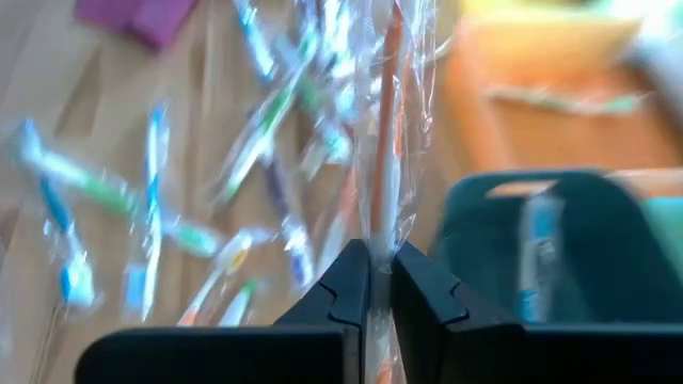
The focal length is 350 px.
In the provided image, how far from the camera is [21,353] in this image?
0.721 feet

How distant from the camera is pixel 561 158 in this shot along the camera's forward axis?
341 mm

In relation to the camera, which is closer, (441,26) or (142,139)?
(142,139)

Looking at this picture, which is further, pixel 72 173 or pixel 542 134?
pixel 542 134

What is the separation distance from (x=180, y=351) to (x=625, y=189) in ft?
0.955

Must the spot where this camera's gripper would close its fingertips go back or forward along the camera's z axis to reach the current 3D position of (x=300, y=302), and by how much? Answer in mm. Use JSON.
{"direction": "back", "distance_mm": 43}

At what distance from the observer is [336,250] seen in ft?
0.889

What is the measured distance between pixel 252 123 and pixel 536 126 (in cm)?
28.7

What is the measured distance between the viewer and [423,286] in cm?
7.2

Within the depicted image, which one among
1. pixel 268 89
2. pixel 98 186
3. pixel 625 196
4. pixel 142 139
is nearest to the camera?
pixel 625 196

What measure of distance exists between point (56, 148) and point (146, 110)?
78 millimetres

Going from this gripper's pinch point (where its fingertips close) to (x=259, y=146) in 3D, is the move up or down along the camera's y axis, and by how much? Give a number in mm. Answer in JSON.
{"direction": "up", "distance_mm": 58}

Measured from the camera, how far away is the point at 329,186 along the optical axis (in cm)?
29.9

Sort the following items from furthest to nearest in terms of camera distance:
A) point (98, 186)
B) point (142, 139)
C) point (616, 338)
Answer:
point (142, 139), point (98, 186), point (616, 338)

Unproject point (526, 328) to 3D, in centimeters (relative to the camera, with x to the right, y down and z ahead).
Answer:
(1.9, 1.4, 3.6)

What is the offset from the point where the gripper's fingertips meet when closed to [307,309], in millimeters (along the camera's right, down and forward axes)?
(-18, 3, -47)

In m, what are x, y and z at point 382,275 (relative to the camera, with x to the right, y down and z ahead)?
(0.009, 0.022, 0.091)

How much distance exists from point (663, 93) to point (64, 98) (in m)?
0.618

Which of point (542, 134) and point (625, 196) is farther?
point (542, 134)

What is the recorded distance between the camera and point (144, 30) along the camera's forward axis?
342 millimetres

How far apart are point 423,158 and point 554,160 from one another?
0.436ft

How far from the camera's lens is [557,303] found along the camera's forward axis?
10.39 inches

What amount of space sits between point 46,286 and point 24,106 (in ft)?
0.590

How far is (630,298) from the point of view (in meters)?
0.239

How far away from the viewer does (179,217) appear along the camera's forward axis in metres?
0.274

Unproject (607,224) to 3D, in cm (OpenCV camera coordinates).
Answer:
(18.9, 2.4, 25.1)

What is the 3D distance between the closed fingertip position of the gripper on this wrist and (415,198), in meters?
0.203
